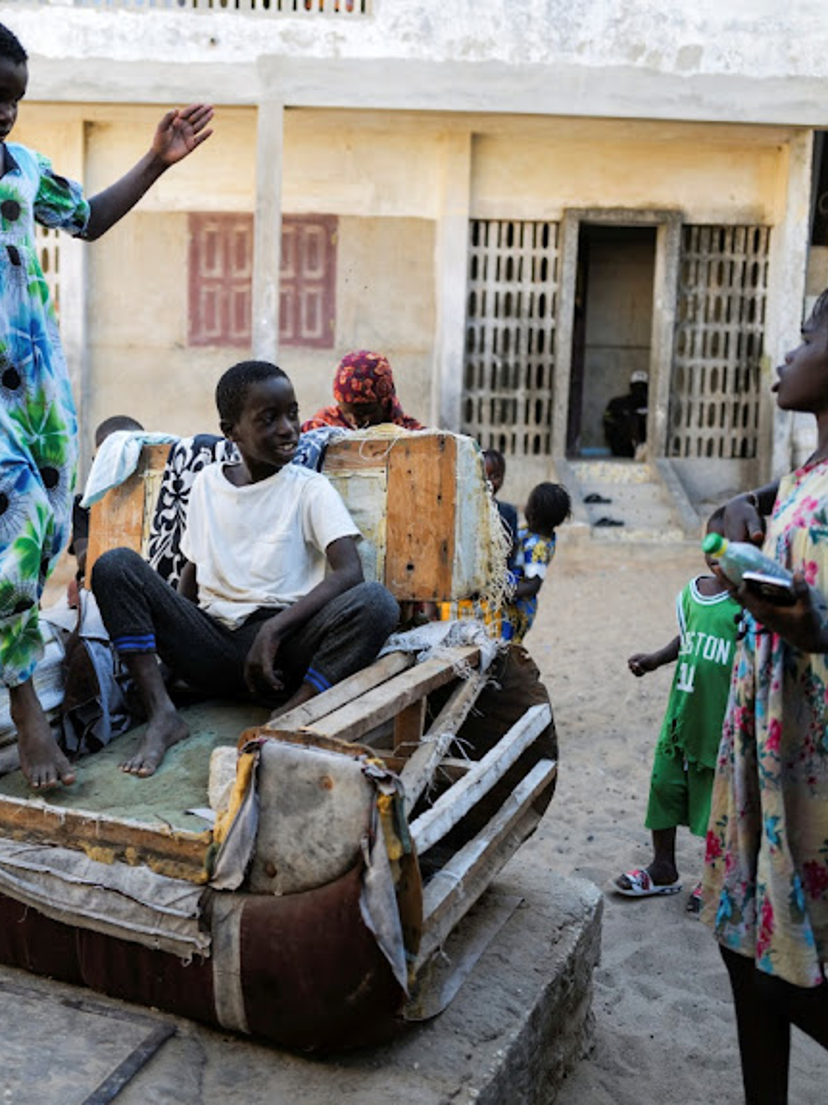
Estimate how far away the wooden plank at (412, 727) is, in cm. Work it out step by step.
Endpoints: (413, 703), (405, 757)
Physical size ≈ 13.2 cm
Size in pixels = √((413 − 405)² + (757 − 703)²) = 55 px
Focal length ≈ 1180 px
Distance = focal length × physical size ÷ size in pixels = 1180 × 13.2 ÷ 55 = 283.2 cm
